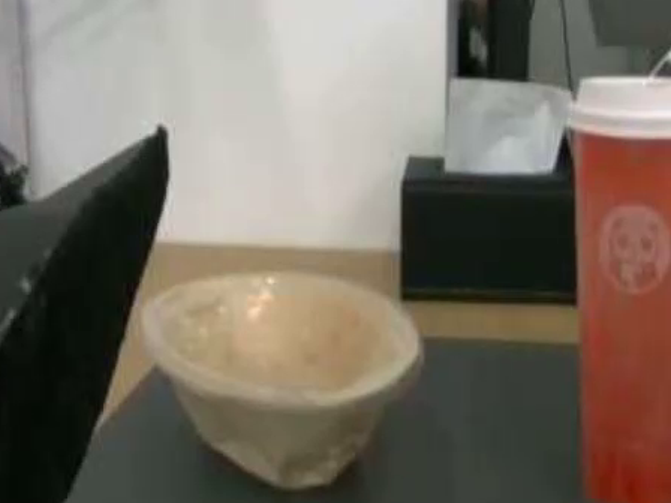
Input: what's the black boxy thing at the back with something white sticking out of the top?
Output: it looks like a tissue box with a white tissue poking out.
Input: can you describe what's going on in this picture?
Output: a pale bowl with a shiny, crinkled look sits on a dark mat on a light brown table, with a tall red drink on the right and a black tissue box behind. a black gripper part comes in from the left, and the background is mostly a plain white surface.
Input: the cup @ 644,298 further from lens than the spot at 38,285
Reply YES or NO.
Output: YES.
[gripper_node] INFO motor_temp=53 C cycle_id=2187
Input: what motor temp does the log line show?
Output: the log shows a motor temp of 53 C.
Input: How far off is the spot at 542,373 from the cup @ 644,298 (centimeters)?
Output: About 20.6 centimeters.
Input: The spot at 542,373 is how far from the camera (centimeters)?
Output: About 58.6 centimeters.
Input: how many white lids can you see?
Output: just one
Input: Estimate, in the real 3D scene, the distance from the spot at 515,8 to the spot at 78,261. (in centimeters)
Output: About 91.3 centimeters.
